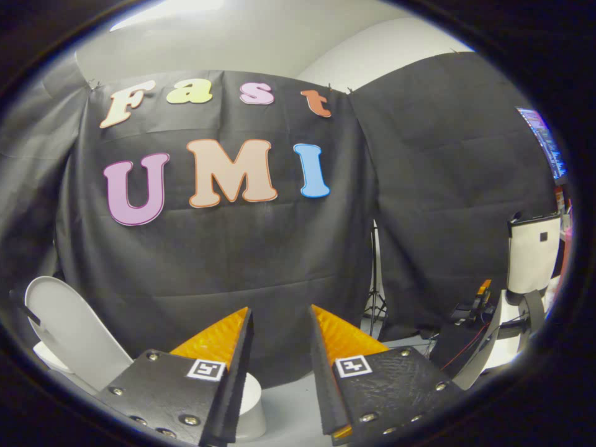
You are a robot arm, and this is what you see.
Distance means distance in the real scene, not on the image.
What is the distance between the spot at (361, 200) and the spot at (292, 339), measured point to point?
~85.0 centimeters
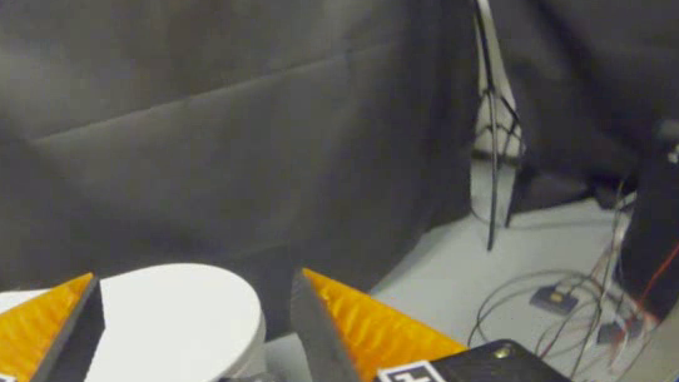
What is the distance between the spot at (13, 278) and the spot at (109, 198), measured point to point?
~36.6 centimeters
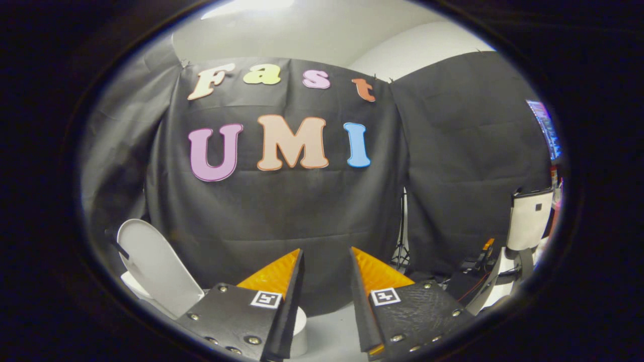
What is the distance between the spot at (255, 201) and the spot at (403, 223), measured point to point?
~95.2 centimeters
